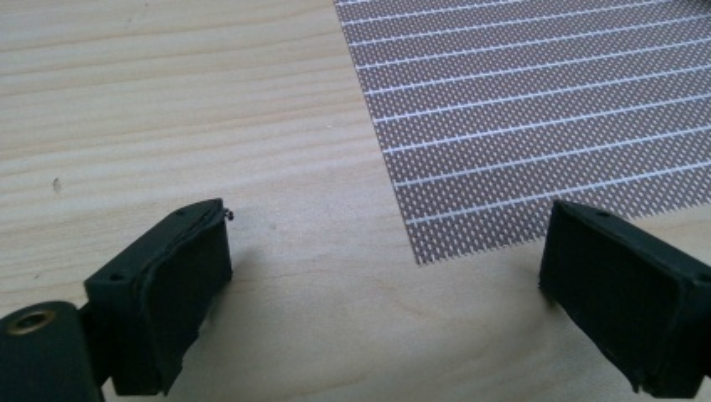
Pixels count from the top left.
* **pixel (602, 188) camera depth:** 0.111 m
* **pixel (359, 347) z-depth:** 0.090 m
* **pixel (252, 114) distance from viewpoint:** 0.125 m
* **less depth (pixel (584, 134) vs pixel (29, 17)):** pixel (584, 134)
